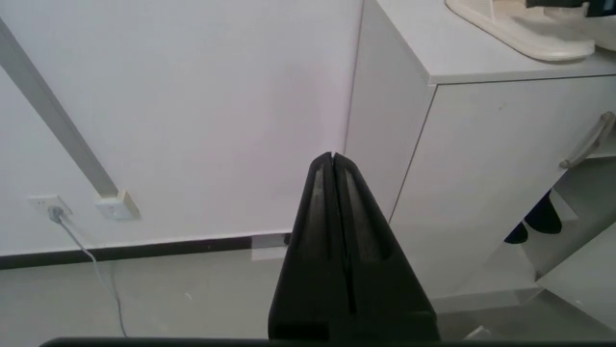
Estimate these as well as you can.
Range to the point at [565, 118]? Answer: The depth is 31.4 cm.
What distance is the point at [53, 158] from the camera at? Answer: I'd estimate 56.6 cm.
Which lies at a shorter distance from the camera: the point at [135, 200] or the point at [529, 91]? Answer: The point at [529, 91] is closest.
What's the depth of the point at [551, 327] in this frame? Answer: 77.7 cm.
